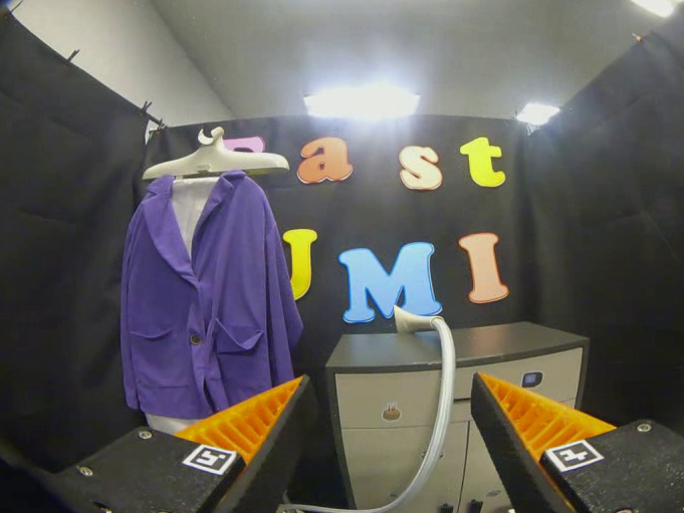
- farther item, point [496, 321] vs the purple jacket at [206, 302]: point [496, 321]
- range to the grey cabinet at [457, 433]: 52cm
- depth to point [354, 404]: 55cm
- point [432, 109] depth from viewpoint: 340cm
